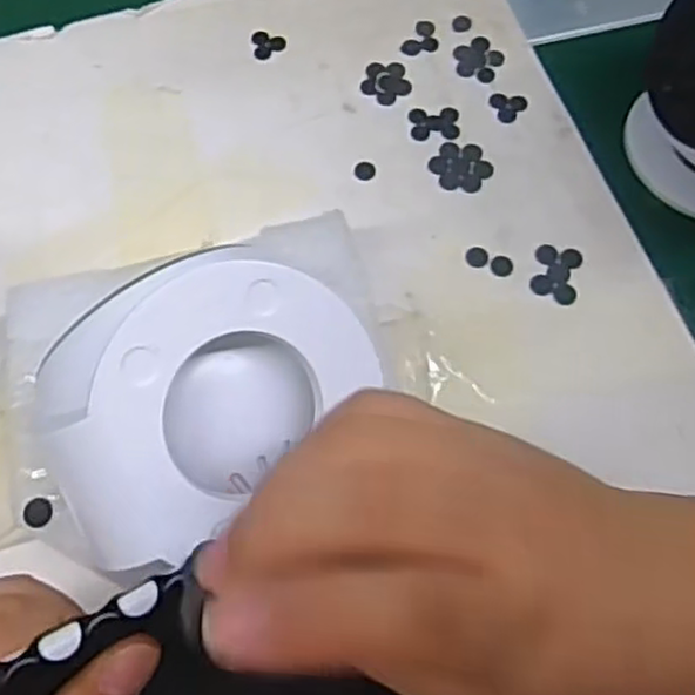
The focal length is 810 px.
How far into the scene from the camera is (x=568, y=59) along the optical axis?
16.65 inches

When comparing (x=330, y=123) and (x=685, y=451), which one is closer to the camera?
(x=685, y=451)

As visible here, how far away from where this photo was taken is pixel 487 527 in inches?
6.85

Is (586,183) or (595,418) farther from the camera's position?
(586,183)

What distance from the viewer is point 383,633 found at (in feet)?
0.507

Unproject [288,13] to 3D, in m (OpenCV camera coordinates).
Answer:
(-0.033, -0.188, 0.426)

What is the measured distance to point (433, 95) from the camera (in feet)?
1.358

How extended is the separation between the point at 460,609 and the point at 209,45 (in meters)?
0.349

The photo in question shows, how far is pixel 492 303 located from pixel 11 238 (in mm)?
228

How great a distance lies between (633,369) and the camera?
36.7 centimetres

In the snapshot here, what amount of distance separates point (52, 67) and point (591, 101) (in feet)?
0.939

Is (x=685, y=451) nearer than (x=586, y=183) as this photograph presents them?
Yes

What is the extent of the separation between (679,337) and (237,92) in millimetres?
244

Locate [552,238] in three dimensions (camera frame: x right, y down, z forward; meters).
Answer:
(0.096, -0.055, 0.388)

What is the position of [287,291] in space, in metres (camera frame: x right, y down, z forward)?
(-0.018, -0.018, 0.237)

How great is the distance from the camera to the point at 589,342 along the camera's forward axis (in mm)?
372

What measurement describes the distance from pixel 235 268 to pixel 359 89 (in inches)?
8.72

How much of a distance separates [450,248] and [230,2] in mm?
188

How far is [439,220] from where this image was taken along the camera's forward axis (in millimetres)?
389

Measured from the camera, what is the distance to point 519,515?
18.3cm

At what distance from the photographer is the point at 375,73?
0.418 metres
